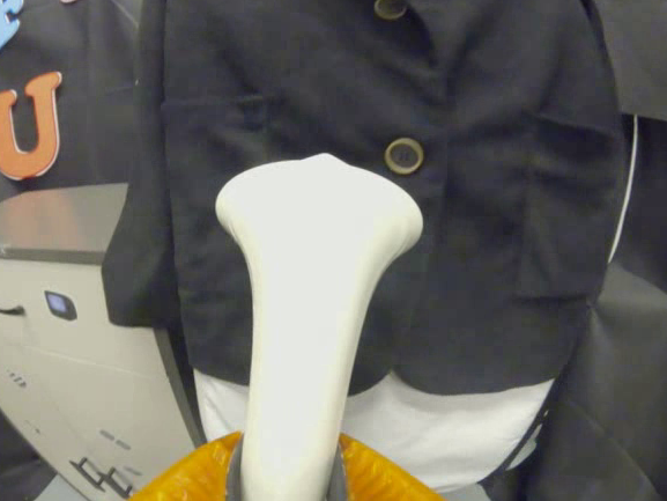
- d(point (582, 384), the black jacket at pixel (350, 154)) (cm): 89.6
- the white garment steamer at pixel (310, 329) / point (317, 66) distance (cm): 19.0
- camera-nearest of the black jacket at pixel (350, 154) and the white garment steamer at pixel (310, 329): white garment steamer
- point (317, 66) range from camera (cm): 21.4
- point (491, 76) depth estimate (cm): 20.9
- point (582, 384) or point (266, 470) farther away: point (582, 384)
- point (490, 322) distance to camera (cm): 24.5
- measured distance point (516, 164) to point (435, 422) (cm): 23.2
